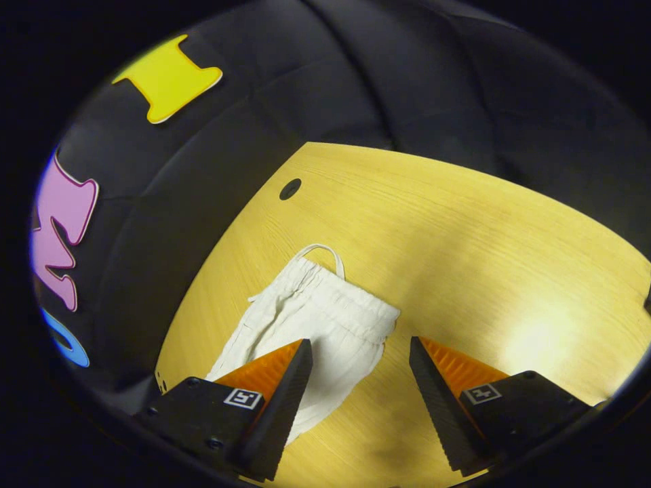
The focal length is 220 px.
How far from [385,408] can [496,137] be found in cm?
59.8

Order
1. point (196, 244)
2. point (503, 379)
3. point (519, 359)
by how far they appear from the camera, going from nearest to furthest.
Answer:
1. point (503, 379)
2. point (519, 359)
3. point (196, 244)

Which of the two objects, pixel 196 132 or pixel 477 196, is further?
pixel 196 132

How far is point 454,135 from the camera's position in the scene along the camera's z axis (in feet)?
1.30

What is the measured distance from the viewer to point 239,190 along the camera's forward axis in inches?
19.95

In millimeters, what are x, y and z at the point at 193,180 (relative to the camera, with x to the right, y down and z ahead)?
(-319, -169, 429)

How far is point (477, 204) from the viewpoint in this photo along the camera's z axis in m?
0.17

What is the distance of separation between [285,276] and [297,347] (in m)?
0.14

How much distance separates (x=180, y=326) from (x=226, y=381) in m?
0.53

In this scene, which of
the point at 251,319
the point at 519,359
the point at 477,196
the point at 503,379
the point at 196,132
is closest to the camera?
the point at 503,379

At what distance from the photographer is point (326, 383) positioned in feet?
0.52

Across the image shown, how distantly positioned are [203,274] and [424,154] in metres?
0.67

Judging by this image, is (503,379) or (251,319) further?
(251,319)

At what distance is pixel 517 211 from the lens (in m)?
0.14

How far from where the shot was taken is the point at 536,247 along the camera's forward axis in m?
0.11

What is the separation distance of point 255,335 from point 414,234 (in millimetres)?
226

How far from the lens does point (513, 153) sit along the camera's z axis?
0.32 m

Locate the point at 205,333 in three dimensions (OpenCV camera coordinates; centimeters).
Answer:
(-24.6, 19.6, 35.0)

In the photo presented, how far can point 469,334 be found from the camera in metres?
0.12

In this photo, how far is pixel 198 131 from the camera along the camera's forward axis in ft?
1.21

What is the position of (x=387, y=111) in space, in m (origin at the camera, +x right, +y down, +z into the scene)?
(0.139, -0.376, 0.429)

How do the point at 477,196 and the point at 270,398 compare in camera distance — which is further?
the point at 477,196

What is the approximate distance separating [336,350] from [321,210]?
0.699ft
